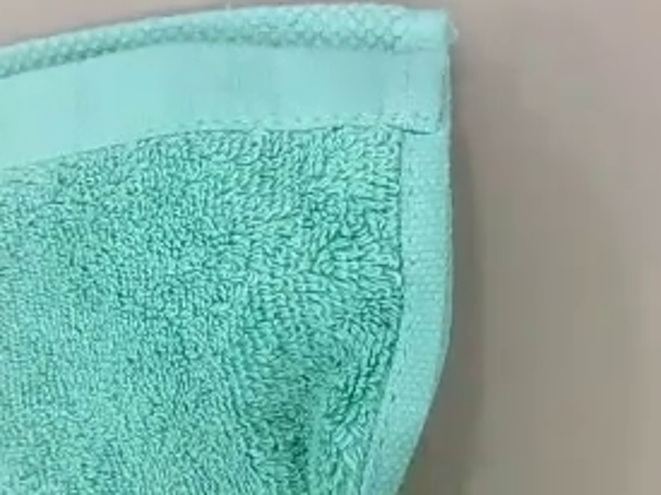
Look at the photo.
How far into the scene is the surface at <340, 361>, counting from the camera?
about 14.3 cm
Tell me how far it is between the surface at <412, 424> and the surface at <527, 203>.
about 5.4 cm
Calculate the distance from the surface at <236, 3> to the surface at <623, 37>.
about 7.6 cm
